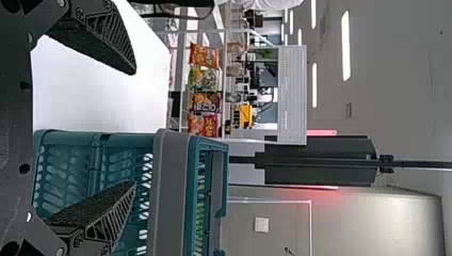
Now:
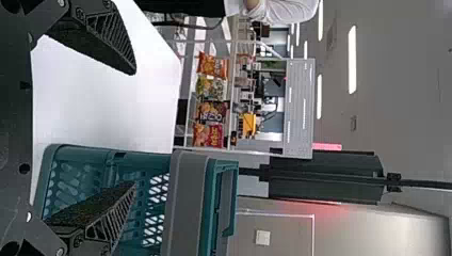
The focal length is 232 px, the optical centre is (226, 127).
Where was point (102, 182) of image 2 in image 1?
[90, 164]
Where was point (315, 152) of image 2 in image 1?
[309, 138]
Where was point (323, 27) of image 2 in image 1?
[316, 14]
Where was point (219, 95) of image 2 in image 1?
[212, 85]
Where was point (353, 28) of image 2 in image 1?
[346, 13]
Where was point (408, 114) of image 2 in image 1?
[401, 98]
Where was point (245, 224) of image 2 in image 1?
[244, 212]
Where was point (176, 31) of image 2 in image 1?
[167, 23]
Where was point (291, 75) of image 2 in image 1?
[283, 63]
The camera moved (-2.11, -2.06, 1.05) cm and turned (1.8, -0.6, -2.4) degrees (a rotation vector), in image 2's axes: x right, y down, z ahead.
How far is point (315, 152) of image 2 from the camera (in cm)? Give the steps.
Match in image 1: (309, 138)
Lens distortion: small
Corrected for the turn = (309, 138) rotated by (-1.8, 0.6, 2.4) degrees = (311, 149)
Parallax in x = 311 - 315 = -4 px, too small to triangulate
Depth by eye ~ 159.9 cm
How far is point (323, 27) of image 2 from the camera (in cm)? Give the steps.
Match in image 1: (316, 14)
Lens distortion: small
Corrected for the turn = (316, 14) rotated by (-1.8, 0.6, 2.4) degrees = (322, 26)
Parallax in x = 322 - 323 = -1 px, too small to triangulate
Depth by eye ~ 645.3 cm
